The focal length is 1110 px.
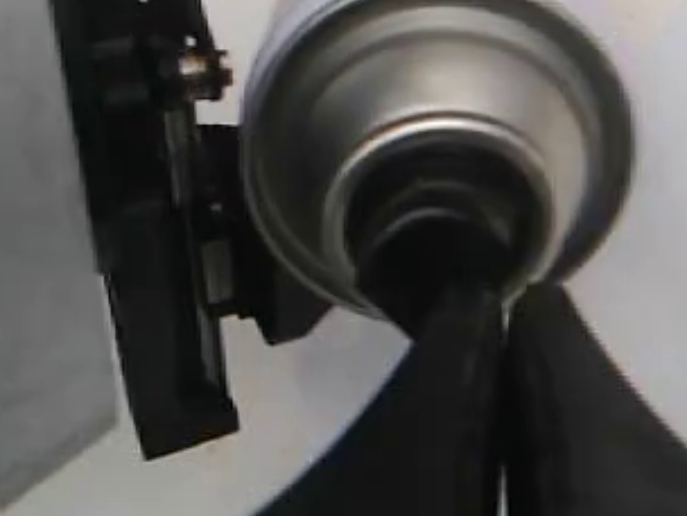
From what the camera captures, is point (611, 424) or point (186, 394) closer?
point (611, 424)

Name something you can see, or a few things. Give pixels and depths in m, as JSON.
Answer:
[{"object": "spray can", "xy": [448, 125], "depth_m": 0.137}, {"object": "black nozzle", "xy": [425, 222], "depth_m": 0.133}]

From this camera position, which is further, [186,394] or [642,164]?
[642,164]

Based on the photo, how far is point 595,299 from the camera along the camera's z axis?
0.298 metres

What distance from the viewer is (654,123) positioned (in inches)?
12.00

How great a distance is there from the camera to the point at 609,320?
29.3cm

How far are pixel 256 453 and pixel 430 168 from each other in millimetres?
238

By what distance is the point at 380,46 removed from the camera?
14.2 centimetres

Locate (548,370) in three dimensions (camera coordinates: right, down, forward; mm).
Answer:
(17, 10, 96)

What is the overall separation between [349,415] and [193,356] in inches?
5.27

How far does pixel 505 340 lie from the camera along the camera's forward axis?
104 mm

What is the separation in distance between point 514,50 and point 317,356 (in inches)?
8.91

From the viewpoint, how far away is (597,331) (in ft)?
0.966

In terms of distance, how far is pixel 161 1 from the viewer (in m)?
0.191

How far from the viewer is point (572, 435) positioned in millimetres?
85

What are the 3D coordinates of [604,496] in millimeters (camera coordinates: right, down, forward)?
(17, 16, 76)

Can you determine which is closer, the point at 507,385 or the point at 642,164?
the point at 507,385
